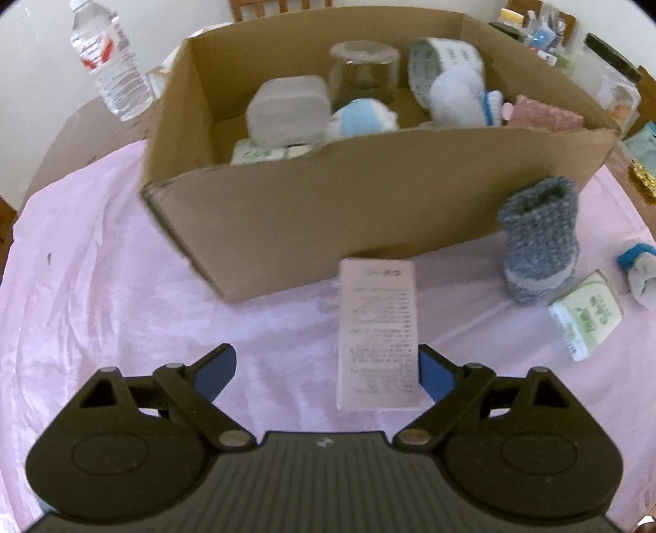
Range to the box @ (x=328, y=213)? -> 4.7 in
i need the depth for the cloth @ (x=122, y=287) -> 7.1 in
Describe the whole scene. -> An open box full of jars, rolled socks and other small items sits on a table with a pale pink cover. A sock, a slim white printed box and a small green-and-white box lie in front of it, with a bottle and a jar further back. A black gripper reaches in from the bottom of the view.
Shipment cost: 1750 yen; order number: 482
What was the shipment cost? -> It was 1750 yen
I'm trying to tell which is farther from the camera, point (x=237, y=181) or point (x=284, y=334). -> point (x=284, y=334)
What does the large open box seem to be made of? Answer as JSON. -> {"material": "cardboard"}
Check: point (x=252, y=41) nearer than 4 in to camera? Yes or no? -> no
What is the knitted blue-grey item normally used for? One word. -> Wearing
